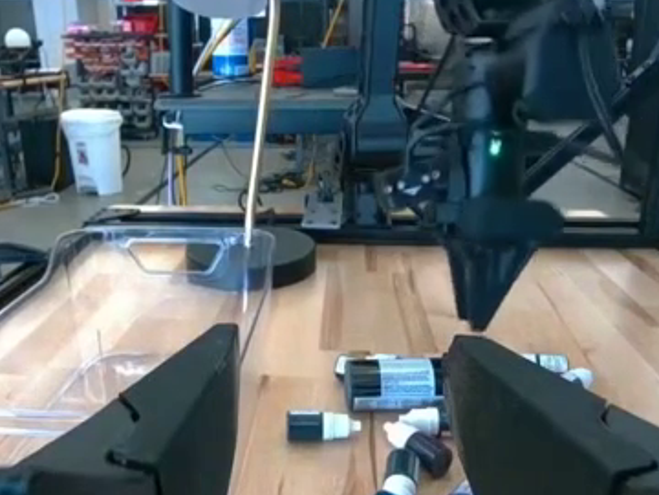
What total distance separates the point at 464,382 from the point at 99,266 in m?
0.47

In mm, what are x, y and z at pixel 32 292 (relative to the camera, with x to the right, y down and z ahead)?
(-237, 36, 457)

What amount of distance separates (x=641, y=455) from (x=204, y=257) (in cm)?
47.9

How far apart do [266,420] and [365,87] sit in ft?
1.39

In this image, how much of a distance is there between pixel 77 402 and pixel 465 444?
1.068ft

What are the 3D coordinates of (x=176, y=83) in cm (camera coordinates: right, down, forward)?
(-31.2, -33.2, 118.6)

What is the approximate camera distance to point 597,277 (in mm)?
646

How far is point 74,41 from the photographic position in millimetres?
4033

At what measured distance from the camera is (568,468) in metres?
0.07

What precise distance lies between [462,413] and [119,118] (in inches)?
155.59

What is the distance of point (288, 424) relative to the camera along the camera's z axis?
15.01 inches

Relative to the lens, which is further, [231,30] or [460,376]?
[231,30]

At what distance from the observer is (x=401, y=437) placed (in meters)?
0.35

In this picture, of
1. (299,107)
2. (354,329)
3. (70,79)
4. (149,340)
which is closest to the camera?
(149,340)

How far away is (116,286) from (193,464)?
0.44 meters

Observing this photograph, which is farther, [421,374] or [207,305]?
[207,305]

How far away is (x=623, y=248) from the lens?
73.1 cm

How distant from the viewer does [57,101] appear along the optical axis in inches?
159.39

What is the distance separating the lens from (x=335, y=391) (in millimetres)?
452

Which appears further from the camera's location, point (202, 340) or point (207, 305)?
point (207, 305)

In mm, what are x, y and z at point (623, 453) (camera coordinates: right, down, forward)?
(32, 22, 65)

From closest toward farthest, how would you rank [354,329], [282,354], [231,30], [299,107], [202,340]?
1. [202,340]
2. [282,354]
3. [354,329]
4. [299,107]
5. [231,30]

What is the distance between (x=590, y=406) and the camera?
7.7 cm
